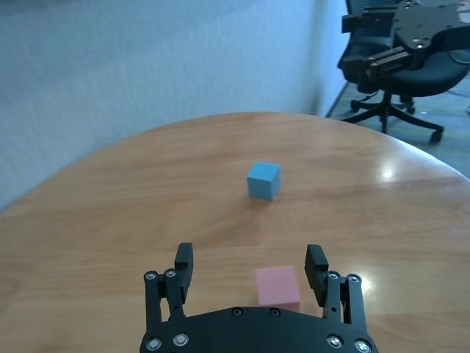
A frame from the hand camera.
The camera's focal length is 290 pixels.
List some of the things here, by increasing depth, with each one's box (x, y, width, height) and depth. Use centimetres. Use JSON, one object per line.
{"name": "pink cube", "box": [256, 266, 44, 46], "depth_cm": 21.4}
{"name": "blue cube", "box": [247, 162, 34, 39], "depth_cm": 31.9}
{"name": "black office chair", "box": [338, 0, 131, 143], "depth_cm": 131.7}

